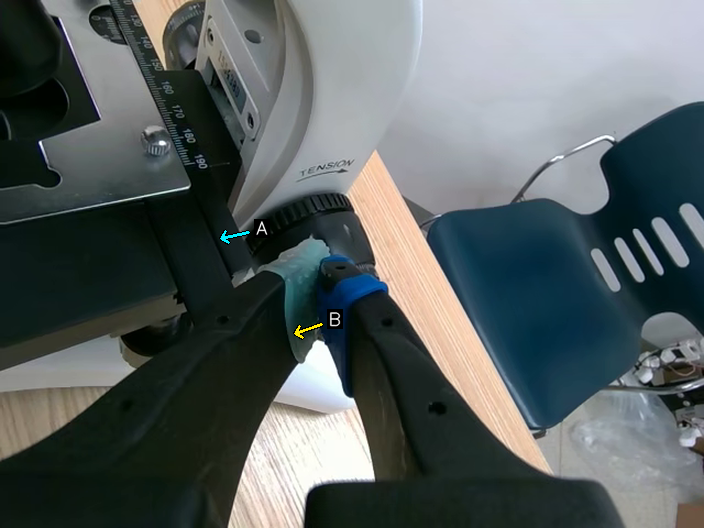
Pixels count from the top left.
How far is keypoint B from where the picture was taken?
Judging by eye, keypoint B is 11.8 centimetres from the camera.
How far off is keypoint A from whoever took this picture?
Seen from the camera, keypoint A lies at a depth of 13.1 centimetres.
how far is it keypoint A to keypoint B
The Euclidean distance from keypoint A to keypoint B measures 3.9 centimetres.
